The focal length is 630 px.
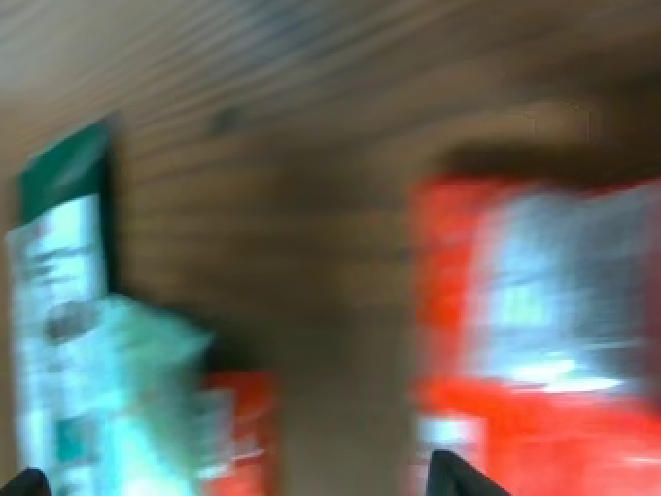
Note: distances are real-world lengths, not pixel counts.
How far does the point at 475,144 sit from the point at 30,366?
304 mm

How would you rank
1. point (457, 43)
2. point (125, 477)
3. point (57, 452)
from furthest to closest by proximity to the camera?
point (57, 452), point (125, 477), point (457, 43)

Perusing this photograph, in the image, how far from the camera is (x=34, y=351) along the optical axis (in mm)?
354

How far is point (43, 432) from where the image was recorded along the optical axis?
33.8cm

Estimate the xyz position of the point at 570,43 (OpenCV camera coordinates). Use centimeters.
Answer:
(5.4, -4.6, 15.8)

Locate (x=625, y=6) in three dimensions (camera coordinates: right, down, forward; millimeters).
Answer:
(62, -51, 150)

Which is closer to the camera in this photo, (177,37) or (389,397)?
(389,397)

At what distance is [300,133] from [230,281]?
64mm

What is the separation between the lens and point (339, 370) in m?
0.20

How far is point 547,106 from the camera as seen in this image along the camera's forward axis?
16.0 centimetres

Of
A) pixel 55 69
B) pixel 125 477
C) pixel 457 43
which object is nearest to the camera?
pixel 457 43

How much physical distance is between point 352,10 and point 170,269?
0.435 ft

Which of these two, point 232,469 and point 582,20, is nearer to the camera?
point 582,20

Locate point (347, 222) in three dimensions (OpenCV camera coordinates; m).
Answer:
(0.004, -0.008, 0.202)

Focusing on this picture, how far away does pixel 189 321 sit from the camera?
0.26m

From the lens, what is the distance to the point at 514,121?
16.6cm

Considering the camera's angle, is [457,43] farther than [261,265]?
No

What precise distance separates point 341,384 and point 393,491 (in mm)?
36

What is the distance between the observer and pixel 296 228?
0.714 ft

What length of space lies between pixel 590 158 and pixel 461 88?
39 mm

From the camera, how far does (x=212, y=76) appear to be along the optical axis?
0.25 meters

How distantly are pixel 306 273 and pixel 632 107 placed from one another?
105 millimetres

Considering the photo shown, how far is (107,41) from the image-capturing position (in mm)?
314
